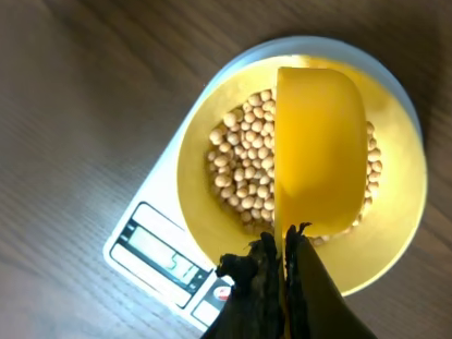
[request] Does a 2.2 inches opening suffice to grasp the yellow scoop across its width?
A: Yes B: No
[reply] A: Yes
[request] Which is closer: the yellow scoop, the bowl?
A: the yellow scoop B: the bowl
[reply] A: the yellow scoop
[request] Need to know how long the yellow scoop is before moving on.
A: 2.2 inches B: 1.5 inches C: 1.0 inches
[reply] A: 2.2 inches
[request] how far apart the yellow scoop at column 320, row 148 and the bowl at column 406, row 221
A: 3.2 inches B: 11.4 inches C: 6.1 inches
[reply] A: 3.2 inches
